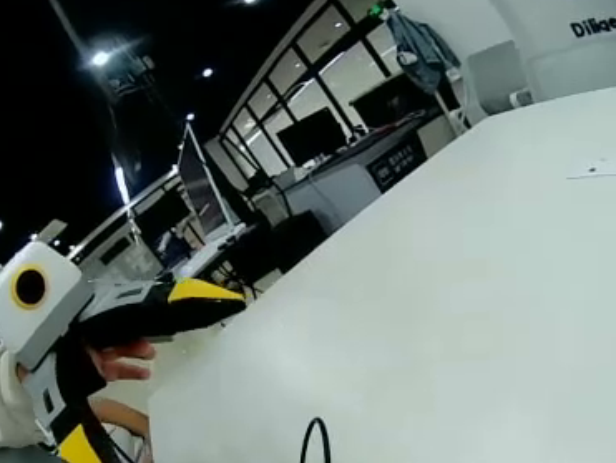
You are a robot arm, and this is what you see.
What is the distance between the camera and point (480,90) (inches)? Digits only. 81
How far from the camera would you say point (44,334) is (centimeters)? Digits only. 18
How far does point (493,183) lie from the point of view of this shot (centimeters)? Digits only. 48
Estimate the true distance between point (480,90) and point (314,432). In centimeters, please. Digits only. 245
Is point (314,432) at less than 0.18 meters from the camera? No.
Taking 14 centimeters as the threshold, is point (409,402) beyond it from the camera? Yes.
